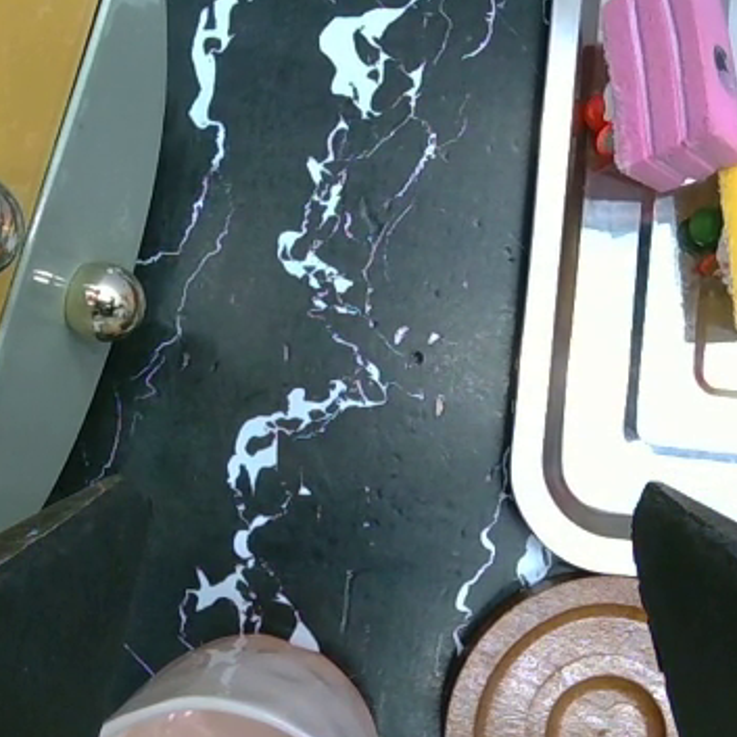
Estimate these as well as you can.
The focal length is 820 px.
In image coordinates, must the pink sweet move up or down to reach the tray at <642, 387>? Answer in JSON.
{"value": "down"}
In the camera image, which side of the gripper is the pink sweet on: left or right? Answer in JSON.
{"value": "right"}
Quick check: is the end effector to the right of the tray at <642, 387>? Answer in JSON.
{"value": false}
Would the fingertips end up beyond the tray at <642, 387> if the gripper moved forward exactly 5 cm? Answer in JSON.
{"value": false}
